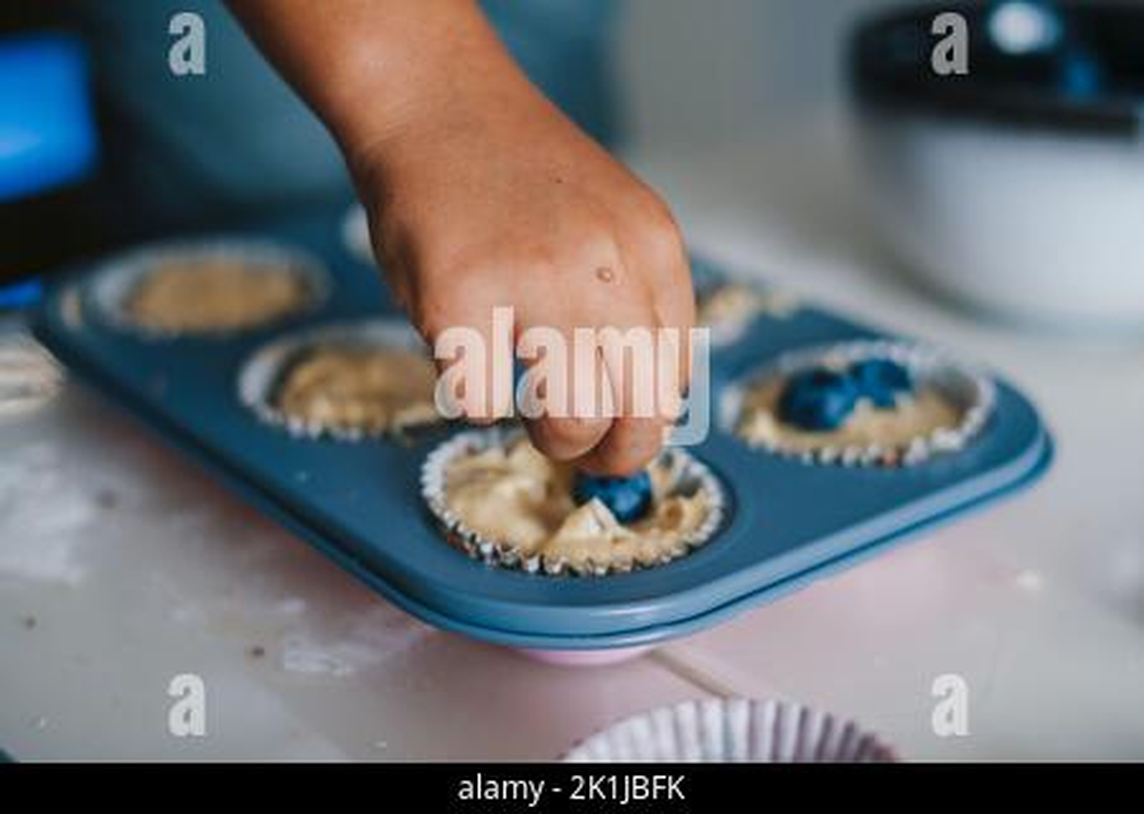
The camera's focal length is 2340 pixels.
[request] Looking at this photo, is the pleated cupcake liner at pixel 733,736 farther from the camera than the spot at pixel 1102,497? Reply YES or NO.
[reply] NO
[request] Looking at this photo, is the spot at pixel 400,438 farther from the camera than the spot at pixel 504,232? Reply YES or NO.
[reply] YES
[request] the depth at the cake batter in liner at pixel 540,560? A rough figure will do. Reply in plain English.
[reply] Roughly 53cm from the viewpoint.
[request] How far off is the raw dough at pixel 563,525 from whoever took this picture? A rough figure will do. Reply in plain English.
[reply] It's 54cm away.
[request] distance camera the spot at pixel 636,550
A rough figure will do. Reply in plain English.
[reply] Roughly 54cm from the viewpoint.
